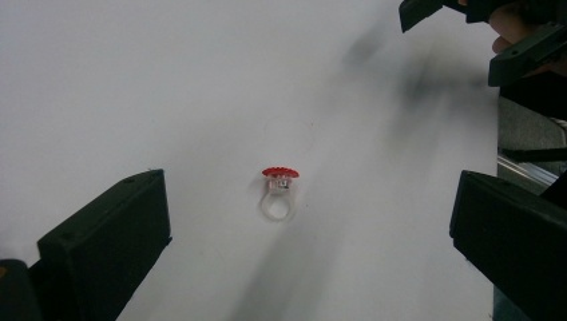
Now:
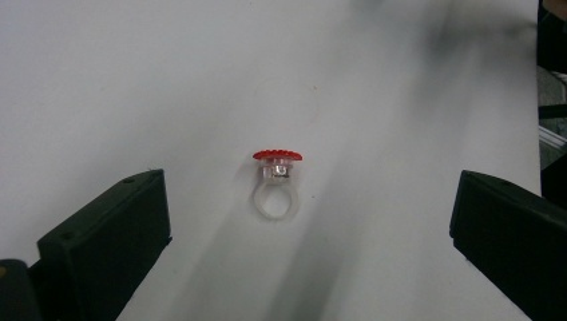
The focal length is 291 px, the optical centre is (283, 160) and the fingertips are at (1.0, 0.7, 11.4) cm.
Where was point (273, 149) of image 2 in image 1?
[277, 167]
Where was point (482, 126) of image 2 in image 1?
[447, 155]
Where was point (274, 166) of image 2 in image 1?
[278, 180]
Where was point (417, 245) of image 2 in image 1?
[390, 246]
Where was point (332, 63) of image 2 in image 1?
[325, 106]
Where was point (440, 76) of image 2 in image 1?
[414, 116]
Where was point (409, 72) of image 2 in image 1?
[388, 113]
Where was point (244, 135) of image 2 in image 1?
[254, 158]
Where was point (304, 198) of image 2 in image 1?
[300, 206]
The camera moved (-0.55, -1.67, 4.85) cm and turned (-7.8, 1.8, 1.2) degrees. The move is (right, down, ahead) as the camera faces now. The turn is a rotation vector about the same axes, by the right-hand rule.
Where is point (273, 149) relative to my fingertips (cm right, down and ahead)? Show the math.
In image 1: (277, 167)
Lens distortion: small
Without the rotation = (277, 167) rotated by (7.8, -1.8, -1.2) degrees = (267, 127)
Disparity in y = 127 - 149 = -22 px
Pixels from centre = 127 - 160 = -33 px
Depth = (focal length * move down - pixels from centre * move ahead) / disparity = (291 * (-1.67) - (-33) * 4.85) / (-22) = (-485.97 - (-160.05)) / (-22) = -325.92 / (-22) = 14.8 cm
Right of the camera = (x - centre x) * depth / focal length = (273 - 283) * 14.8 / 291 = -0.5 cm
Down from the camera = (y - centre y) * depth / focal length = (149 - 160) * 14.8 / 291 = -0.6 cm
From the fingertips = (right, down, depth) - fingertips = (-0.5, -0.6, 14.8) - (1.0, 0.7, 11.4) = (-1.5, -1.3, 3.4) cm
Between the fingers? no
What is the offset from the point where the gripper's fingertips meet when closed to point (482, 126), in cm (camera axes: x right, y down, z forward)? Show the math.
In image 1: (447, 155)
Lens distortion: small
Without the rotation = (447, 155) rotated by (7.8, -1.8, -1.2) degrees = (437, 112)
Disparity in x = 437 - 482 = -45 px
Pixels from centre = 437 - 283 = 154 px
Depth = (focal length * move right - pixels from centre * move ahead) / disparity = (291 * (-0.55) - 154 * 4.85) / (-45) = (-160.05 - 746.9) / (-45) = -906.95 / (-45) = 20.2 cm
Right of the camera = (x - centre x) * depth / focal length = (482 - 283) * 20.2 / 291 = 13.8 cm
Down from the camera = (y - centre y) * depth / focal length = (126 - 160) * 20.2 / 291 = -2.4 cm
From the fingertips = (right, down, depth) - fingertips = (13.8, -2.4, 20.2) - (1.0, 0.7, 11.4) = (12.8, -3.1, 8.8) cm
Between the fingers? no
